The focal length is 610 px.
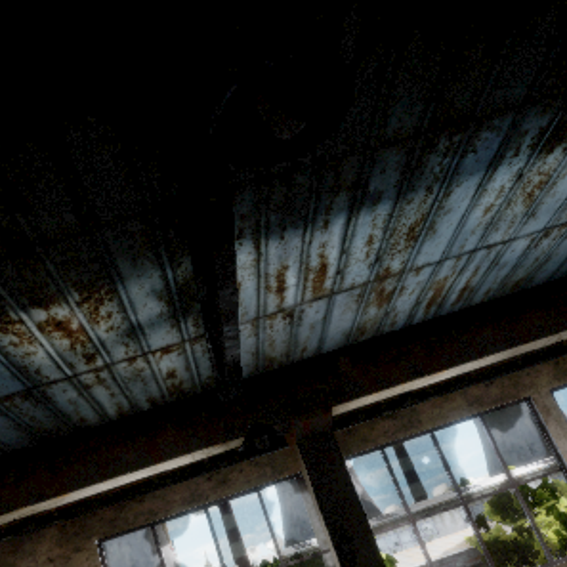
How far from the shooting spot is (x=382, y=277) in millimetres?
9201

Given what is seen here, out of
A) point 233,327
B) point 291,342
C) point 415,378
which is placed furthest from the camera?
point 291,342

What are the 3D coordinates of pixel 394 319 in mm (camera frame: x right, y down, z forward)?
(1900, 690, 10927)

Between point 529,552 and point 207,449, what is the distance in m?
22.8

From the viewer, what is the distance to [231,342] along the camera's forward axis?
5835 millimetres

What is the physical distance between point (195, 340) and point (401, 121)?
425 cm

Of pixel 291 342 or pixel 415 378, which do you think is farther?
pixel 291 342

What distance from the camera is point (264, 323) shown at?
910 centimetres

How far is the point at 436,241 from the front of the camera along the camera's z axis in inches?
346

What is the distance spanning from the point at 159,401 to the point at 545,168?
22.3ft

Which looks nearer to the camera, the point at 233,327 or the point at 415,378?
the point at 233,327

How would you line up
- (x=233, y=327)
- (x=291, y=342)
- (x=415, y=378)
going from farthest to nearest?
(x=291, y=342)
(x=415, y=378)
(x=233, y=327)

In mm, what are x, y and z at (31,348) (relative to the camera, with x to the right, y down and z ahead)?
(-3131, 818, 7264)

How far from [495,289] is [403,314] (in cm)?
183

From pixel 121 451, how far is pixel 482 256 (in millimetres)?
6189

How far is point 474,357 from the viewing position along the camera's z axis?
7943 mm

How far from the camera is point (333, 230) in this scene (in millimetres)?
7484

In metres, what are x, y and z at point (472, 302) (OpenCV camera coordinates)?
(3.41, 0.41, 11.59)

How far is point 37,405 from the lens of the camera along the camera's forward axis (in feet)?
28.7

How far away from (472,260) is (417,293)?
38.3 inches

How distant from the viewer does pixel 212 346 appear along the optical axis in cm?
804

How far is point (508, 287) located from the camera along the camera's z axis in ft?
37.9
